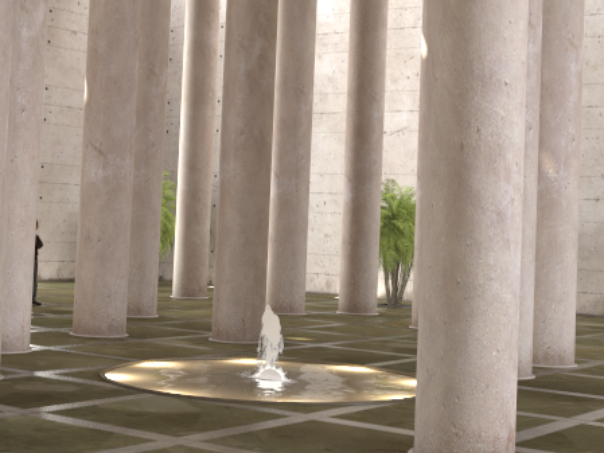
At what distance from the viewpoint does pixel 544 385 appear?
14459 millimetres

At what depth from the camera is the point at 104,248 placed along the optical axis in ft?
58.4

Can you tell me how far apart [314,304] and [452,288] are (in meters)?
17.9

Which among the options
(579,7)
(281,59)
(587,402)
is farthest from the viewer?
(281,59)

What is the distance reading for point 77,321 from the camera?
58.8 ft

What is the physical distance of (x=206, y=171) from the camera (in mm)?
27476

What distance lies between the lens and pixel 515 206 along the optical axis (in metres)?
9.42

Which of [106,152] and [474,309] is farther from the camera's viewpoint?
[106,152]

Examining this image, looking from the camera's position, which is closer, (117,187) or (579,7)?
(579,7)

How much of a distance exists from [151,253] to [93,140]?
4269 millimetres

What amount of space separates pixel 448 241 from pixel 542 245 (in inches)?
292

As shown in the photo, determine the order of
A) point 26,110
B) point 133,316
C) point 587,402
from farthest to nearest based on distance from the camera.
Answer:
1. point 133,316
2. point 26,110
3. point 587,402

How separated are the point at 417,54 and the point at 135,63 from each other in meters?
13.0

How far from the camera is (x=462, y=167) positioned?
9303mm

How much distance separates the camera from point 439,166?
942 cm

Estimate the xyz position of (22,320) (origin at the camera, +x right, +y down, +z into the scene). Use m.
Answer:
(-3.61, 1.21, 15.40)

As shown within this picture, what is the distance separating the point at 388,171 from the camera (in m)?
30.2

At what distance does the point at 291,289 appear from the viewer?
23.8 metres

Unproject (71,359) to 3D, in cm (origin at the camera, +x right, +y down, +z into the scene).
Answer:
(-287, 165, 1493)

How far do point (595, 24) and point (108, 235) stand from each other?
46.4 feet

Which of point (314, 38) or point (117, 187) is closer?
point (117, 187)

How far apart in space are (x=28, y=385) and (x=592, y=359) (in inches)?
345

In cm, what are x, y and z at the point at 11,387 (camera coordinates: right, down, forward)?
(-299, 165, 1232)
